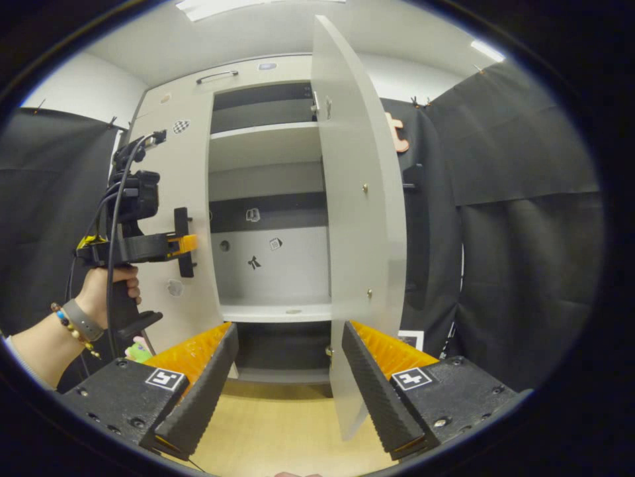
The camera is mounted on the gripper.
Q1. For this image, is the pale shelf at pixel <276, 310> less than 20 centimeters away from the camera? Yes or no?
A1. No.

Q2. In this picture, how far from the camera is pixel <287, 125>?
A2. Roughly 38.4 centimeters.

Q3. Any idea how far pixel <451, 295> is from the pale shelf at pixel <276, 310>?
A3. Roughly 91.7 centimeters.

Q4. What's the range from the camera to pixel <268, 260>?
A4. Roughly 67.3 centimeters.

